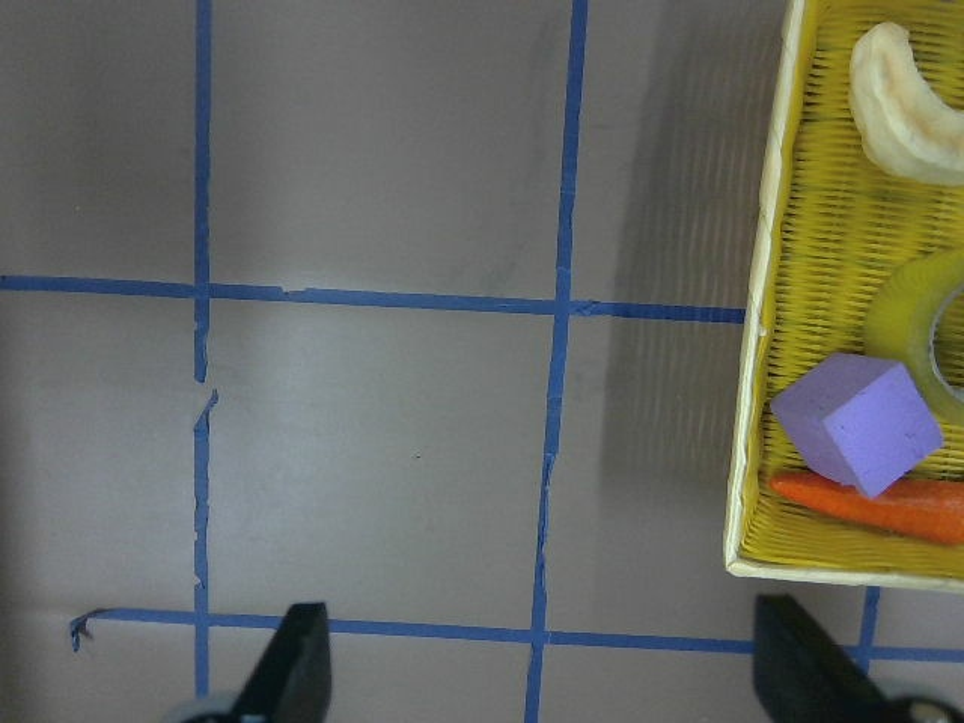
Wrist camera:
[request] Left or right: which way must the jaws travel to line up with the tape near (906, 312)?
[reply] right
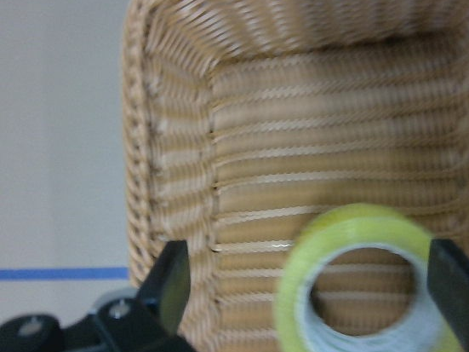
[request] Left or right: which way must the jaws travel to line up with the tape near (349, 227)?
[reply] right
